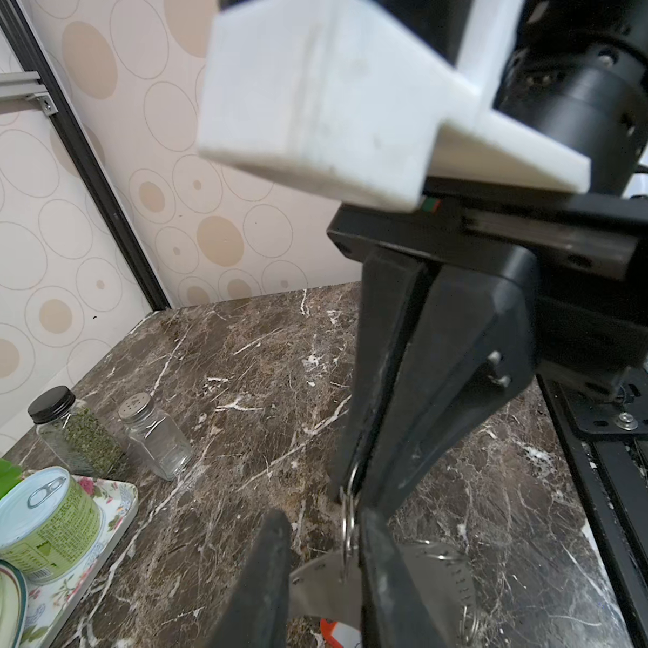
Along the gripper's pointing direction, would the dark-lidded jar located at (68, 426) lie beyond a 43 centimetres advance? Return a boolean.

false

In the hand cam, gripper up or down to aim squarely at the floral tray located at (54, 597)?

down

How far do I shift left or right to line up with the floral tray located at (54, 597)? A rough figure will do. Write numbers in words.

left: twenty-three centimetres

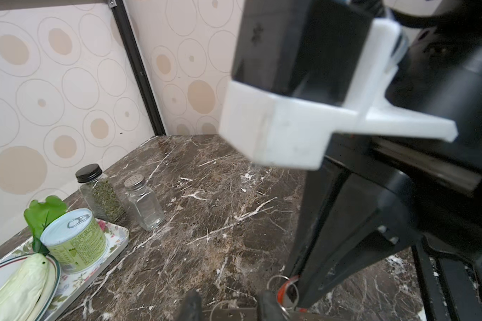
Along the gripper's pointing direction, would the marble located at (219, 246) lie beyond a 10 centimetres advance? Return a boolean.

true

